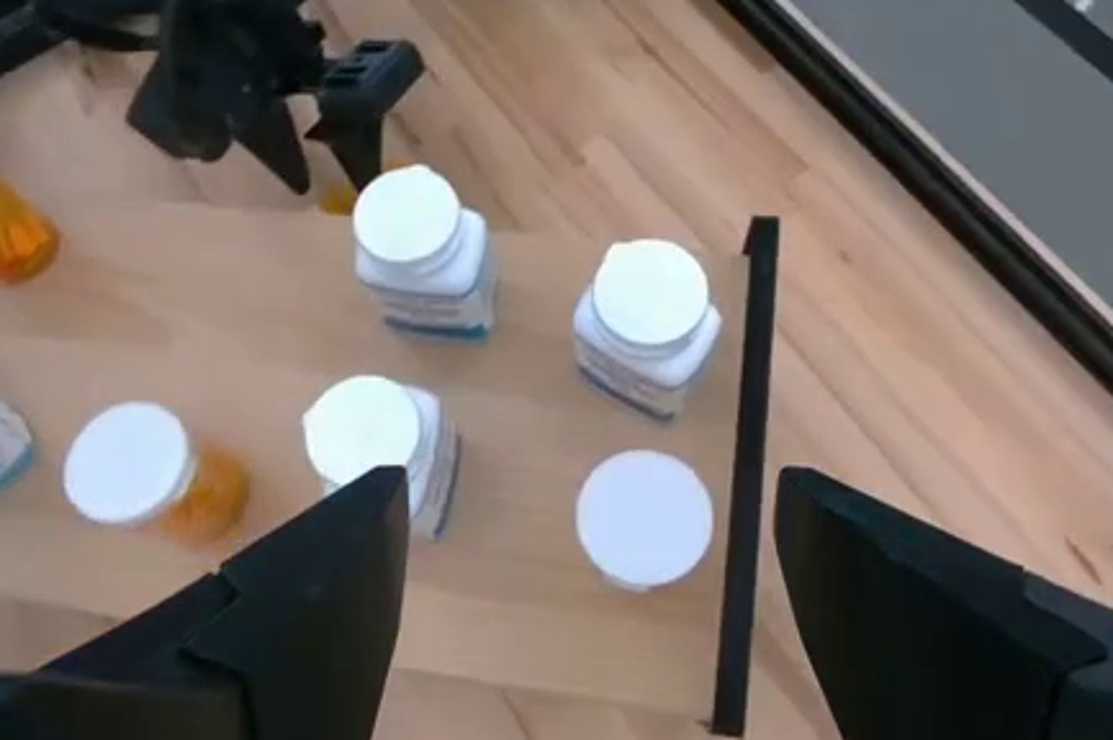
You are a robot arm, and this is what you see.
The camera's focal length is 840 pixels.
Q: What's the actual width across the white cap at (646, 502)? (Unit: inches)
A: about 1.8 in
